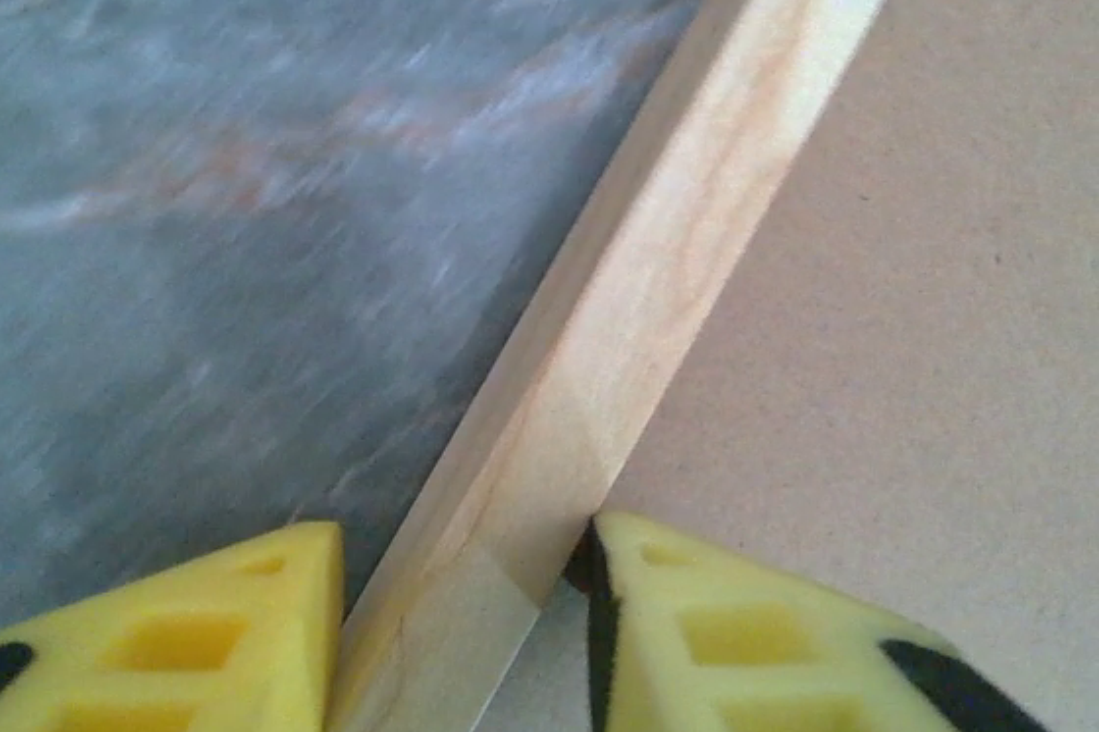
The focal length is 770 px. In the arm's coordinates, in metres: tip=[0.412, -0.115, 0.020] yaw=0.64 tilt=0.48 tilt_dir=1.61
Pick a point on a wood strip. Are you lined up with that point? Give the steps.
Wood strip: pixel (452, 603)
Spot straight below the gripper: (471, 558)
Error right in the image ≈ -0.003 m
Error up in the image ≈ -0.004 m
Image right, in the arm's axes = (cos(yaw), sin(yaw)) = (cos(0.64), sin(0.64)) = (0.802, 0.597)
Image up, in the arm's axes = (-sin(yaw), cos(yaw)) = (-0.597, 0.802)
Move = error right × image right + error up × image up = -0.003 × (0.802, 0.597) + (-0.004) × (-0.597, 0.802) = (0.000, -0.005) m
New position = tip + move = (0.412, -0.115) + (0.000, -0.005) = (0.412, -0.120) m
Distance to move = √(0.000² + (-0.005)²) = 0.005 m
Lined up (within 0.02 m)? 0.005 < 0.02, so yes
